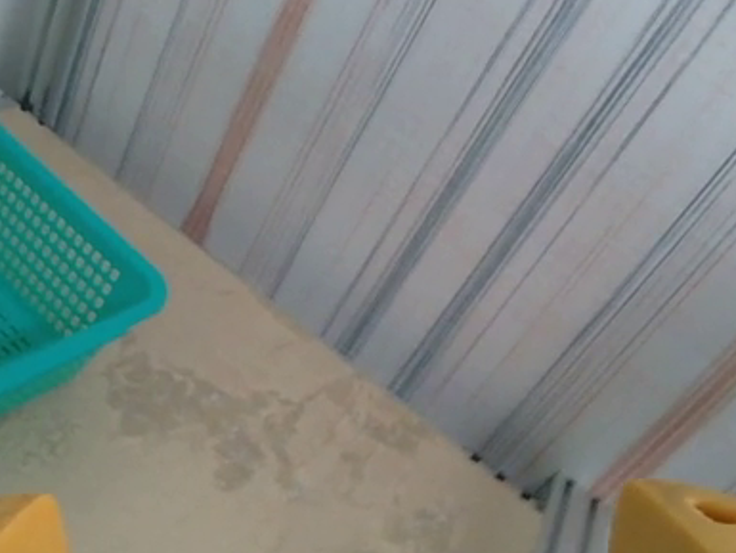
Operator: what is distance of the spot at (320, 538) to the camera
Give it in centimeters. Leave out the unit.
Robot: 57.4
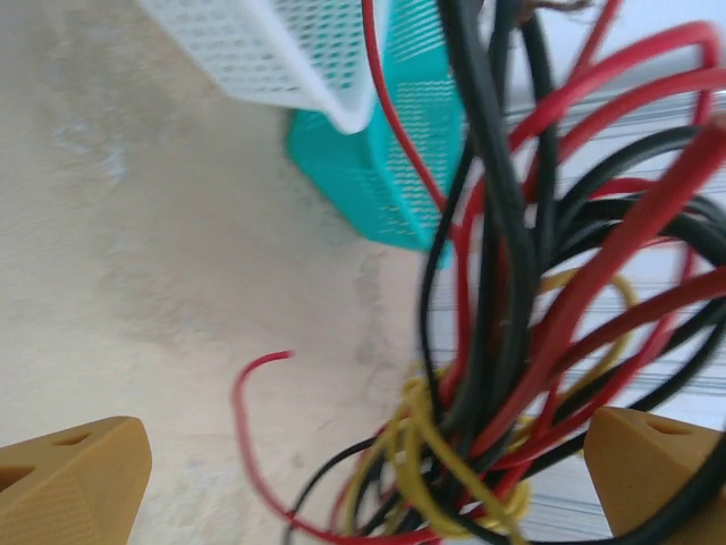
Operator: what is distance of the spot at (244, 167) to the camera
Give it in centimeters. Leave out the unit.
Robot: 36.0
